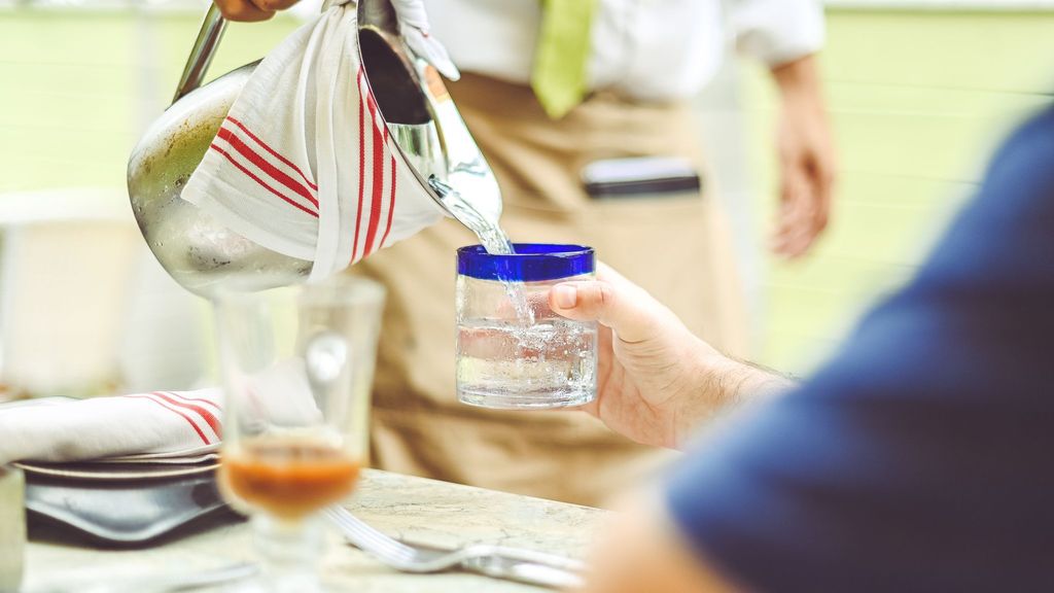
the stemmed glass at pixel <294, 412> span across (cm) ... 7.0
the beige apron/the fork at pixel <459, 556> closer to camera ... fork
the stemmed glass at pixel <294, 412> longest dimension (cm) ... 15.0
